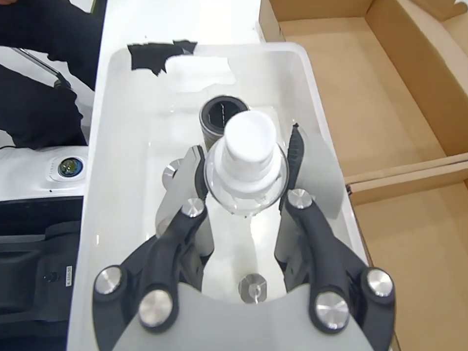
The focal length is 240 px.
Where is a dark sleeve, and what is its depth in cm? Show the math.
Position in the image: (217, 116)
Opposite edges: (202, 131), (235, 97)
Size in the image = √((235 − 202)² + (131 − 97)²) = 47 px
Actual size ≈ 4.9 cm
Depth = focal length × actual size ÷ size in the image = 240 × 4.9 ÷ 47 = 25.0 cm
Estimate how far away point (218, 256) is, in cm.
24.0
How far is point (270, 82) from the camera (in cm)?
28.7
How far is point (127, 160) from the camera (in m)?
0.257
